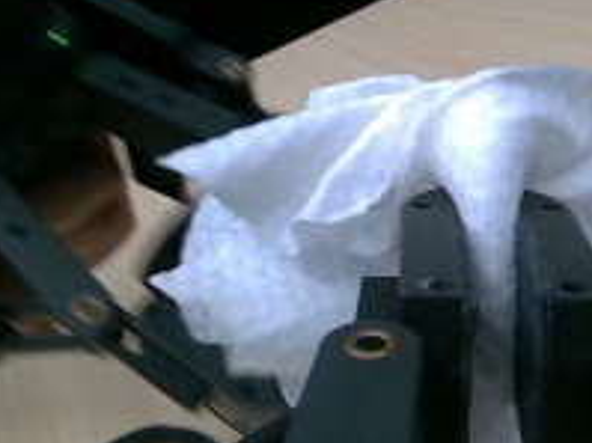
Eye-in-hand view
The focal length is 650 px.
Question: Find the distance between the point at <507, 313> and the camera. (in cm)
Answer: Around 8.7 cm.

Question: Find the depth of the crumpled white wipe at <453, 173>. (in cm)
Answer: Around 9.4 cm.

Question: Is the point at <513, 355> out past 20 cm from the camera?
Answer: Nope.

